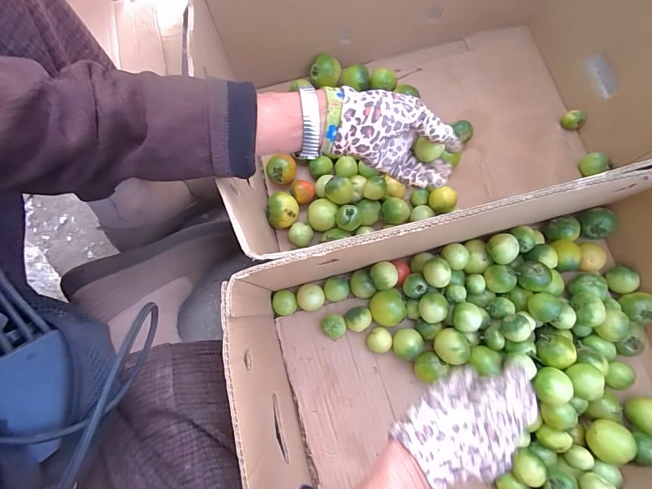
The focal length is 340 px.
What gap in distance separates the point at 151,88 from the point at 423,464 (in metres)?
0.37

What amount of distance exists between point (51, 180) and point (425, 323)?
0.43 meters

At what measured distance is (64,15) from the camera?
1.018 feet

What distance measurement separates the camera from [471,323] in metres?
0.42

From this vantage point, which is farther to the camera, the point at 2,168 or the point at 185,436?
the point at 185,436

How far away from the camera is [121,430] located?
1.135 feet

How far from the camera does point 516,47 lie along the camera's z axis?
56.9 cm

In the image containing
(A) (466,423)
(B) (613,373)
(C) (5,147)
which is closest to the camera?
(C) (5,147)

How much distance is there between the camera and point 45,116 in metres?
0.23

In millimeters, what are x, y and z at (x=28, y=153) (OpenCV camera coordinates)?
(-200, -62, 232)

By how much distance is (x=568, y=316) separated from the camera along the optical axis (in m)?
0.44

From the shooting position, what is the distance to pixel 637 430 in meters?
0.44

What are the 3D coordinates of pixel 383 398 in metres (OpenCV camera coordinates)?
(0.080, 0.214, 0.478)

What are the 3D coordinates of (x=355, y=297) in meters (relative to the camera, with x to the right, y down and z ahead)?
(0.043, 0.077, 0.501)

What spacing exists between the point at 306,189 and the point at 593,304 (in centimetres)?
41.0

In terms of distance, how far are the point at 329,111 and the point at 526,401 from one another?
310 mm

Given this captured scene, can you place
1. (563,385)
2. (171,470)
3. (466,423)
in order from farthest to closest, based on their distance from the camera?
(563,385) > (171,470) > (466,423)

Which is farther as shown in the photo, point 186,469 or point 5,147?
point 186,469

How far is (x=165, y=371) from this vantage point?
0.39m

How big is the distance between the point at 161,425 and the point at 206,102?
0.32 metres

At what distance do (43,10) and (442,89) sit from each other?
1.695 feet

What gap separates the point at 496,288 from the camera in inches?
17.98
